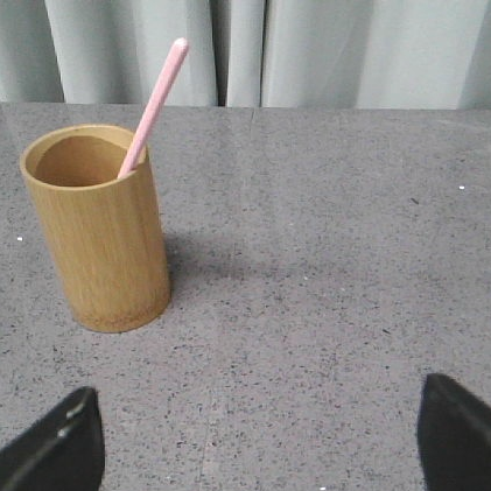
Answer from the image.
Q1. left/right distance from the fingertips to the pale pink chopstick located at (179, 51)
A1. Left by 4.3 centimeters.

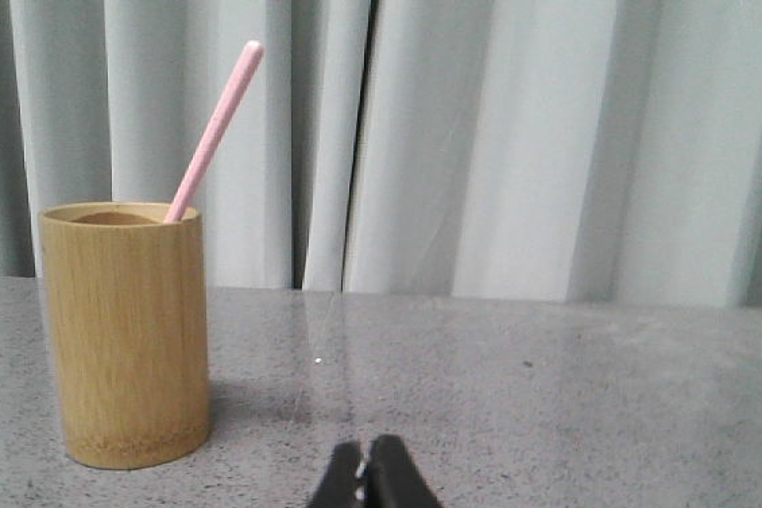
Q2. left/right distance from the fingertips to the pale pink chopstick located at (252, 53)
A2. Left by 5.3 centimeters.

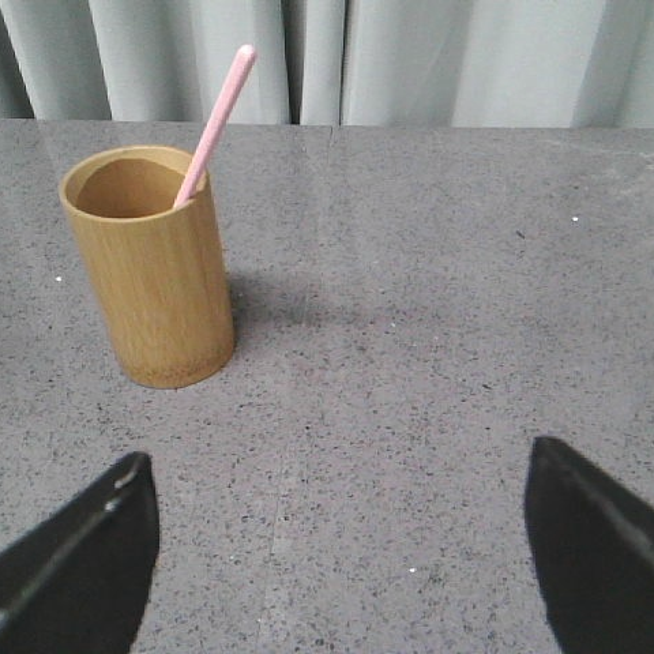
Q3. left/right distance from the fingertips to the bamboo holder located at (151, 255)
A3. Left by 10.1 centimeters.

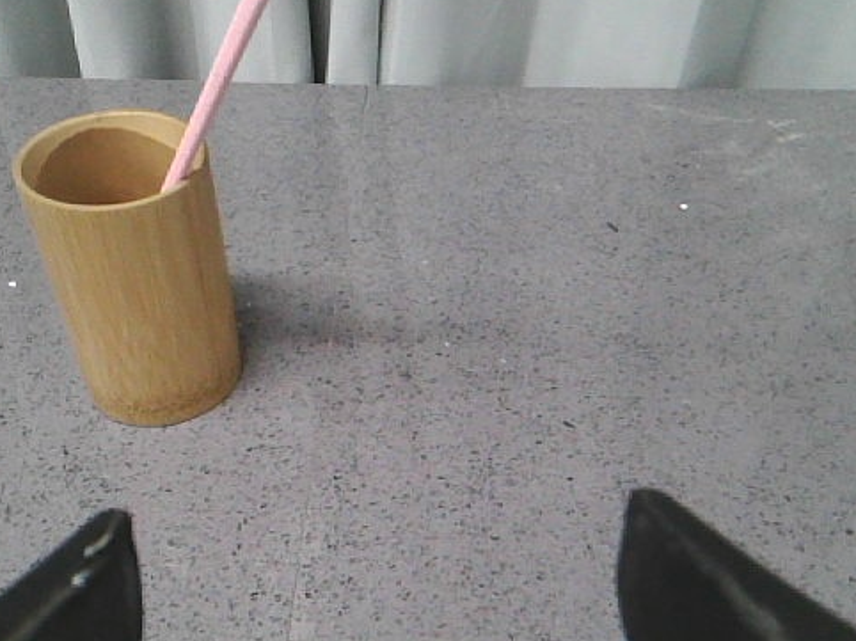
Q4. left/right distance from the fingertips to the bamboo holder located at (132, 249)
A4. Left by 10.1 centimeters.

